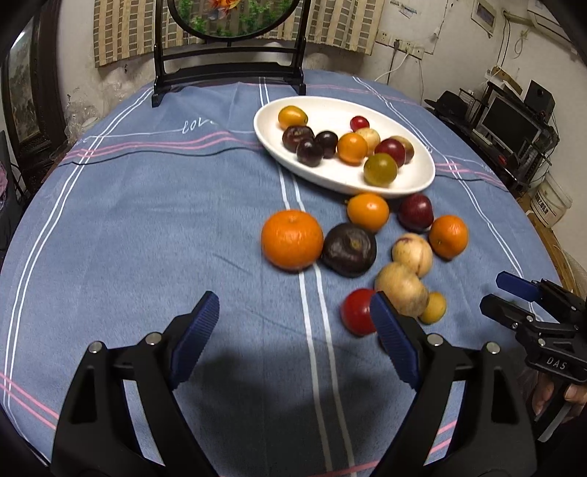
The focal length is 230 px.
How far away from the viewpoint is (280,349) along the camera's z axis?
0.135m

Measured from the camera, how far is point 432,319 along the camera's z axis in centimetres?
14.4

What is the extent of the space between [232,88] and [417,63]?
1.242 metres

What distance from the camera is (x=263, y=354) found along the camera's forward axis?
0.131 m

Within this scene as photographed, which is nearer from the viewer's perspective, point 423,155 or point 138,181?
point 138,181

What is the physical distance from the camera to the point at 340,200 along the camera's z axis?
0.746 ft

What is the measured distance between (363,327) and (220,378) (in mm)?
99

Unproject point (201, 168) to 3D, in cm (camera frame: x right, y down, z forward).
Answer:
(-10.5, -7.4, 23.6)

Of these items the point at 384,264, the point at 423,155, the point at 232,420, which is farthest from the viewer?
the point at 423,155

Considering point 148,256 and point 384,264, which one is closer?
point 148,256

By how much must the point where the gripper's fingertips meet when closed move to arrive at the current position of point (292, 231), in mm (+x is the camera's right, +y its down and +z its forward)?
(0, -36, 23)

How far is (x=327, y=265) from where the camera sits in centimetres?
17.9

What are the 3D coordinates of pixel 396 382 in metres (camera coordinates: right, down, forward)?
(0.073, 0.106, 0.122)

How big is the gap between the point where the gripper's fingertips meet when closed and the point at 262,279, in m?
0.042

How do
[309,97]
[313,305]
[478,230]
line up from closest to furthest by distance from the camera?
[313,305]
[478,230]
[309,97]

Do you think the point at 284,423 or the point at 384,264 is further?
the point at 384,264

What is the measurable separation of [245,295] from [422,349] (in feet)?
0.400

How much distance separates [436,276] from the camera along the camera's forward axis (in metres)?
0.186

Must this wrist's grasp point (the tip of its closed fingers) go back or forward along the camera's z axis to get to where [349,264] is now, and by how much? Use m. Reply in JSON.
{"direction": "forward", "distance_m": 0.034}

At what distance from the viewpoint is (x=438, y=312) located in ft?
0.467

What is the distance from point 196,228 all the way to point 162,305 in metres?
0.074

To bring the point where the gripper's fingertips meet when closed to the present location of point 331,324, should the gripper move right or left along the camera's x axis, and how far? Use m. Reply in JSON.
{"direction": "right", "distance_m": 0.027}

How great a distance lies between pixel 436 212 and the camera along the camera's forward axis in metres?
0.246

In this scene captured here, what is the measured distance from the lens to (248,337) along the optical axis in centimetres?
13.7

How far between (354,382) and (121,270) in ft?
0.654

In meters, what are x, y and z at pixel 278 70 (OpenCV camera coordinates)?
(-0.037, -0.401, 0.452)

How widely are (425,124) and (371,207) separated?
0.426m
